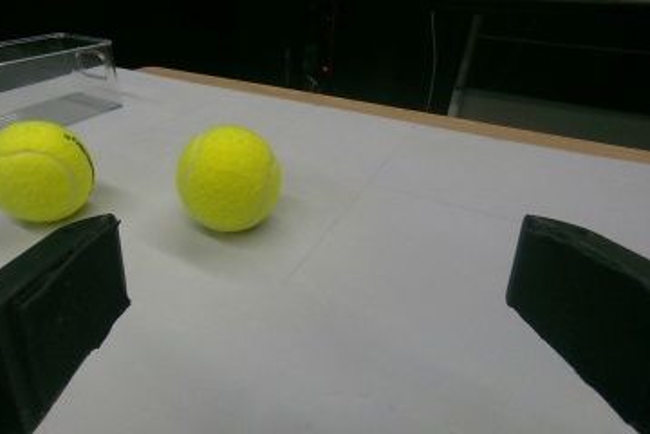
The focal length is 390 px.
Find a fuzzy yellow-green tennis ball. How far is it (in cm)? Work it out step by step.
Location: (37, 169)
Edge pixels: (37, 122), (37, 221)
Size in the image = 221 - 122 = 99 px
Physical size ≈ 6.2 cm
Distance = focal length * physical size / size in the image = 390 * 6.2 / 99 = 24.4 cm
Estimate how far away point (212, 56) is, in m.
1.389
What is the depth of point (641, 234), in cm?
25.9
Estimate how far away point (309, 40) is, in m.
1.635
